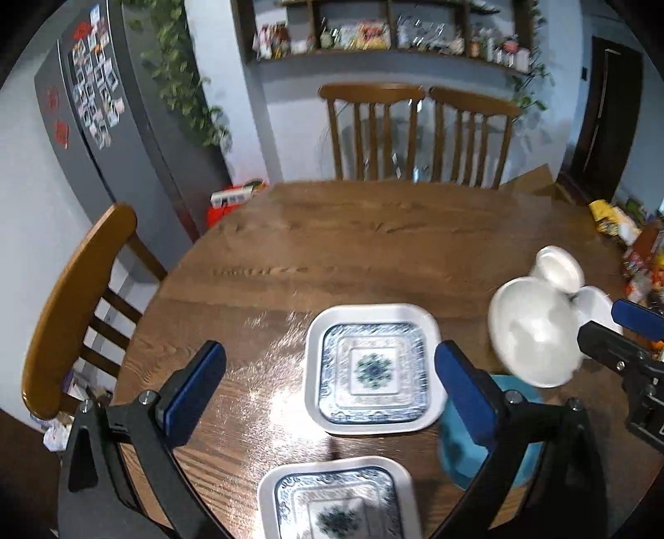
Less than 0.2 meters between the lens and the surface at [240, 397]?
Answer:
No
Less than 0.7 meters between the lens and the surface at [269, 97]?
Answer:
No
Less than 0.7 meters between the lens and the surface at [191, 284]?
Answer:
Yes
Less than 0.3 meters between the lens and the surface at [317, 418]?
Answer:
Yes
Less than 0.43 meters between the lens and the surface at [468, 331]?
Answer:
Yes
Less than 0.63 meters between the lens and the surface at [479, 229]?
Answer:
Yes
